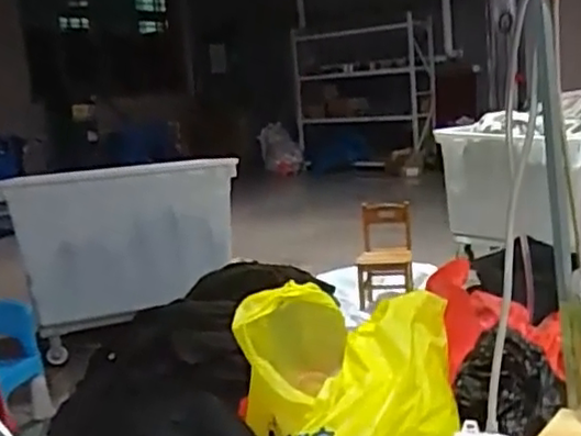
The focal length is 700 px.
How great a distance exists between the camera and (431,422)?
2.529 feet

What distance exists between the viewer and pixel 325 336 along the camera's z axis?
3.030 ft

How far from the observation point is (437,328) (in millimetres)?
864

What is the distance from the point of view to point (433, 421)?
775 millimetres

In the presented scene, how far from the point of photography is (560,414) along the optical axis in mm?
700

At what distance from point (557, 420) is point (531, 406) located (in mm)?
107

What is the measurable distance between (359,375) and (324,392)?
0.044 m

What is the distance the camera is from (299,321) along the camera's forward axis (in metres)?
0.925

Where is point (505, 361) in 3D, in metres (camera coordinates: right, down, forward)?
(0.265, 0.178, 0.835)

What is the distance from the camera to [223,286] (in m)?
2.393

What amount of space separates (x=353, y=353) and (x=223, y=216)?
86.53 inches

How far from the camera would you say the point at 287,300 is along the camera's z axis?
894 millimetres

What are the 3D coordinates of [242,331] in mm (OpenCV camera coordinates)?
(-57, 138, 865)

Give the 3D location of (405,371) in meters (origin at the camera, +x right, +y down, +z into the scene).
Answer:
(0.127, 0.169, 0.756)

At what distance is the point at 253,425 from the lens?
2.866ft

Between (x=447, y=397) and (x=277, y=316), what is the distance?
0.249 metres
